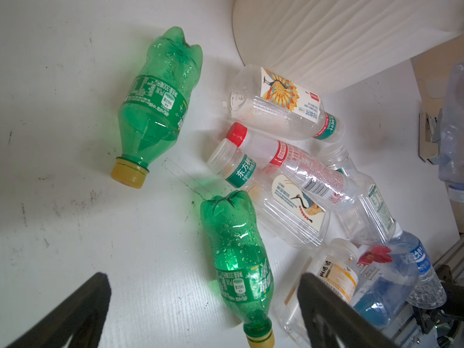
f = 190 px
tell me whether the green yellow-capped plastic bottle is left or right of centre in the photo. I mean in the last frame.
left
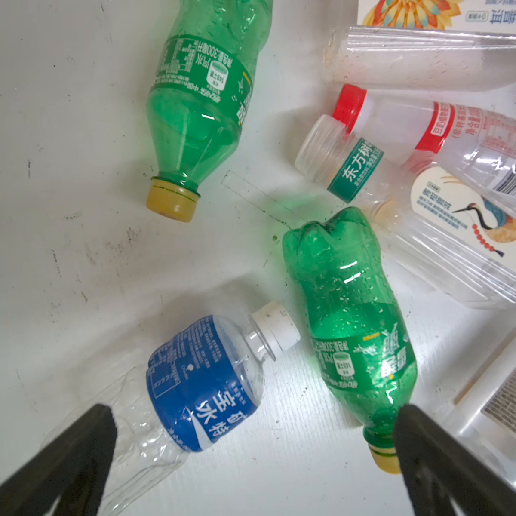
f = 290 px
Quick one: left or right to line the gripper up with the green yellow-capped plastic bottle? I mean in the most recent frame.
right
